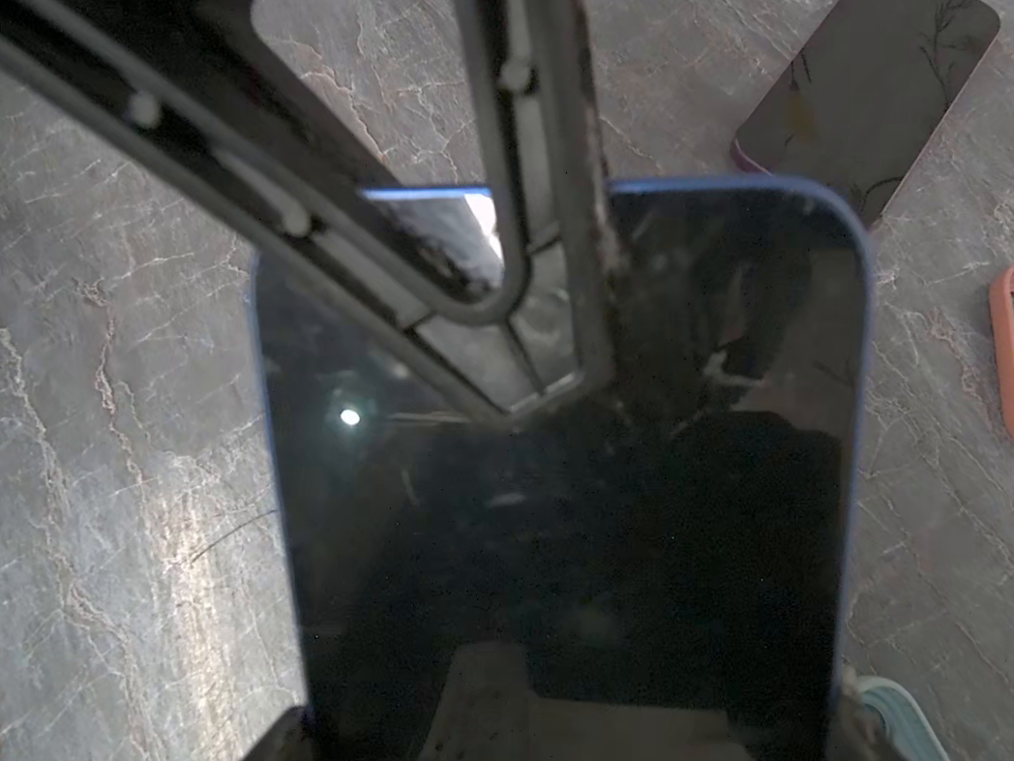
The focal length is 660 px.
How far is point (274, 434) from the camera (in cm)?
8.4
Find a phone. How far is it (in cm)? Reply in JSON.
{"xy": [846, 118], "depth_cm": 29.7}
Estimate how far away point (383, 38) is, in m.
0.301
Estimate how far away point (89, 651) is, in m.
0.213
